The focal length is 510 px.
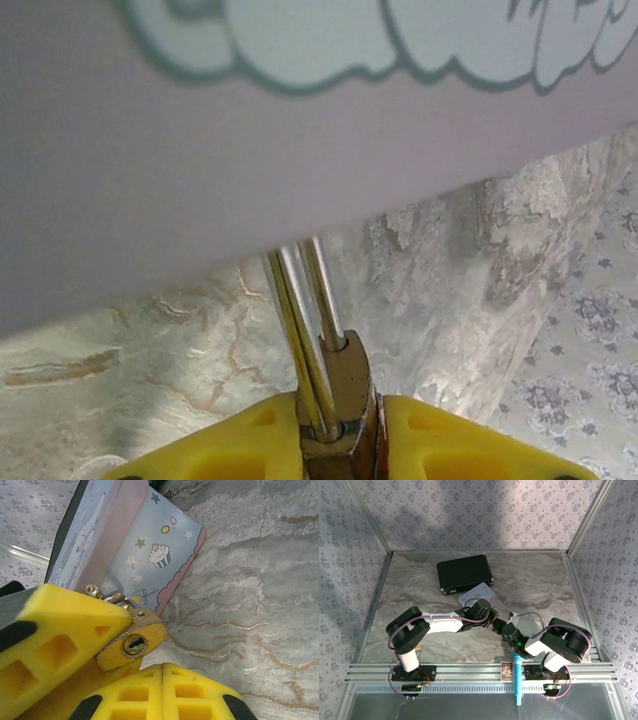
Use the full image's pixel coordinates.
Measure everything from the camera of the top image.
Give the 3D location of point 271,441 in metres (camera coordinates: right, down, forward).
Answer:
(-0.007, 0.028, 0.071)

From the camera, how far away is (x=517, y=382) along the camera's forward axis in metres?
0.574

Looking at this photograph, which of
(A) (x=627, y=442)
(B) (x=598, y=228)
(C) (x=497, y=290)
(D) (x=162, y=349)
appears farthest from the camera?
(B) (x=598, y=228)

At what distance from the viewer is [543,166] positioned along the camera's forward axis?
0.298 m

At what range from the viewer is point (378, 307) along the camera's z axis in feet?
0.701

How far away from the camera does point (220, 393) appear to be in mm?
159

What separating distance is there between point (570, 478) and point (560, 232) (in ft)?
1.225

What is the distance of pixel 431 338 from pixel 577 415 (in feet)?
1.200

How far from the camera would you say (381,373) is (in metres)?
0.244

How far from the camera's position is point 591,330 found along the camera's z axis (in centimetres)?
55.6

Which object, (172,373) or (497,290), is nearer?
(172,373)

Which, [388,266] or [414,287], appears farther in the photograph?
[414,287]

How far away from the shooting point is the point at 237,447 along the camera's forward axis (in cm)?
7.1

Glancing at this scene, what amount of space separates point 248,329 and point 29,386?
6.1 cm

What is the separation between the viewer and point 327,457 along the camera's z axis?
6.8 centimetres

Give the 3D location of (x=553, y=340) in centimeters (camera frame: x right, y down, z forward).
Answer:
(26.9, 11.5, 57.2)

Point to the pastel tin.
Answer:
(304, 81)

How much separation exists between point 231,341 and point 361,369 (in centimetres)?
8.1
